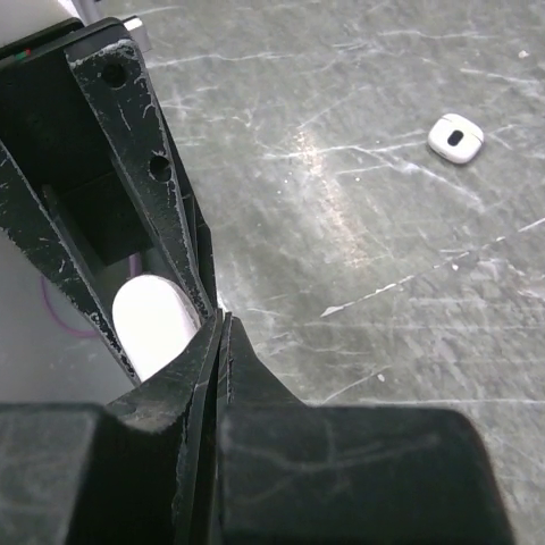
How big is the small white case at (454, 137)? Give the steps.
Physical size ≈ 5.4 cm
Edges: (434, 124), (477, 152)
Size in pixels = √((477 - 434)² + (152 - 124)²) = 51 px
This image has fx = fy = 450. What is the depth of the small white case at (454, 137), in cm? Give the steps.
Depth = focal length × physical size / size in pixels = 450 × 5.4 / 51 = 47.6 cm
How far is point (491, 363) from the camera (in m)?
0.458
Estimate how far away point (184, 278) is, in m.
0.162
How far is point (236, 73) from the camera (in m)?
0.552
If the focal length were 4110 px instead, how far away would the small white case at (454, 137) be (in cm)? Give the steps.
Depth = focal length × physical size / size in pixels = 4110 × 5.4 / 51 = 435.2 cm
